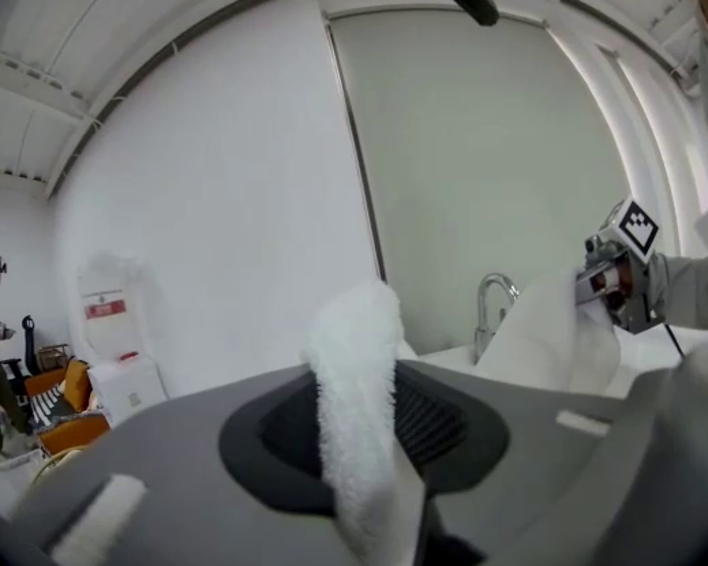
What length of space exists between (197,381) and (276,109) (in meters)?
1.102

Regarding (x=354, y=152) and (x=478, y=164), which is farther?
(x=478, y=164)

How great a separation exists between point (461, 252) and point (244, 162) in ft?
2.702

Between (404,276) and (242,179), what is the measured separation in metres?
0.653

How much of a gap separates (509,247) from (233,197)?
39.56 inches

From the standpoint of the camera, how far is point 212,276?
25.00 inches

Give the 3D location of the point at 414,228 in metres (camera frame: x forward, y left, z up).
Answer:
(0.680, -0.211, 0.189)

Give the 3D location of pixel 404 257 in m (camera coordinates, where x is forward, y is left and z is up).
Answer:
(0.693, -0.176, 0.089)

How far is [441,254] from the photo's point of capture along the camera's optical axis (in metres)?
0.678

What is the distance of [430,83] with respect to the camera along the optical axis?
0.605 metres

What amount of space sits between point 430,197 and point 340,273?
0.426 meters

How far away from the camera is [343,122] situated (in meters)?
0.526

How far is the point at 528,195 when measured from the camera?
61.6 centimetres

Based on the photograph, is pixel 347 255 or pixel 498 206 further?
pixel 498 206

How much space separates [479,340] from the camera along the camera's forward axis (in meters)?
0.482

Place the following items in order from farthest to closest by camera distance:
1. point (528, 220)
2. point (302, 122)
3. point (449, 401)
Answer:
point (528, 220) > point (302, 122) > point (449, 401)

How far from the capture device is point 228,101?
56.4 centimetres

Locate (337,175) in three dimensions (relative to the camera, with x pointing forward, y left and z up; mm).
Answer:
(546, 48, 315)

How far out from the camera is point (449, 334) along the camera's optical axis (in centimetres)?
70.0

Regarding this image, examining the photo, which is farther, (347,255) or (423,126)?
(423,126)

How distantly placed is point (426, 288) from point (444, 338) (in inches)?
7.85

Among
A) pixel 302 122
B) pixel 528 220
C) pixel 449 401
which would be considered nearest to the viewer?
pixel 449 401

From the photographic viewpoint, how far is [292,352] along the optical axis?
2.032 ft
